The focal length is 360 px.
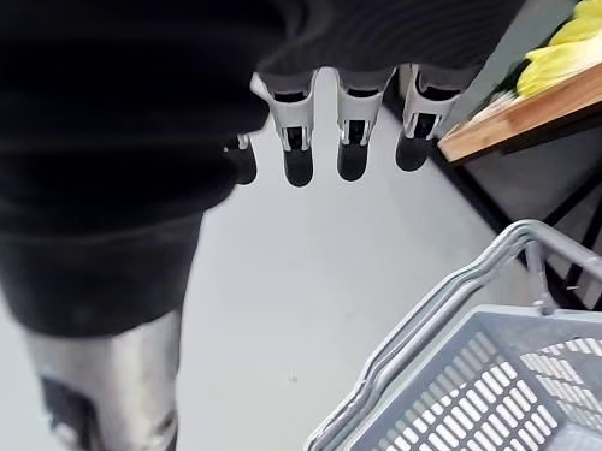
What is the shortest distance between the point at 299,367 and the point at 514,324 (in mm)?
504

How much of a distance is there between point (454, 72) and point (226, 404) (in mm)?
801

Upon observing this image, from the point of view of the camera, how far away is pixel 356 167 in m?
0.197

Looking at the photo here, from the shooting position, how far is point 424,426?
17.06 inches

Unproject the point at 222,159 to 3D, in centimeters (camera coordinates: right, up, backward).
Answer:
(-1.4, 1.2, -6.6)

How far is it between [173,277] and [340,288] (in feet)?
2.714

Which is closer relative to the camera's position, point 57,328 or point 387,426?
point 57,328

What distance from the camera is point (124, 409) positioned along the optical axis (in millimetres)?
73

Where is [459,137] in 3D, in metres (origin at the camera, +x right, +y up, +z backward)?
(0.322, 0.179, -0.767)

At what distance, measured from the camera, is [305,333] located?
0.830m

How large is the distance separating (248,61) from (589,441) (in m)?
0.561

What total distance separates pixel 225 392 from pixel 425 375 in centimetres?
48.1

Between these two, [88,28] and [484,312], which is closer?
[88,28]

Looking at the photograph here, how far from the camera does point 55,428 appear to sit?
0.079m

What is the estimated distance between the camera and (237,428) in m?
0.747

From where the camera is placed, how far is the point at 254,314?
2.665ft

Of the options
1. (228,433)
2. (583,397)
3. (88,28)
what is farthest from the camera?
(228,433)

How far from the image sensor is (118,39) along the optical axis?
0.050 meters

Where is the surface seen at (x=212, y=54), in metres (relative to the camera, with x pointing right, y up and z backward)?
(-0.014, 0.026, -0.056)

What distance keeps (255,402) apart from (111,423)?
2.539 feet

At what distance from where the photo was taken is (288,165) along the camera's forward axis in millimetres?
193

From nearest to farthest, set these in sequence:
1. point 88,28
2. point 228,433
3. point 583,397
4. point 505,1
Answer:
point 88,28 → point 505,1 → point 583,397 → point 228,433

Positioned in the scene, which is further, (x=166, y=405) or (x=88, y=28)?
(x=166, y=405)
